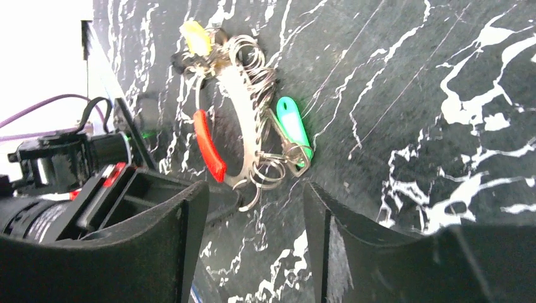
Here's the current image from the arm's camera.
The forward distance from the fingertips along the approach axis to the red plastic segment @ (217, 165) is 2.7in.
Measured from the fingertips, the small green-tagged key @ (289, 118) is 2.2in away.
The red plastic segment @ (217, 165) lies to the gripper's left.
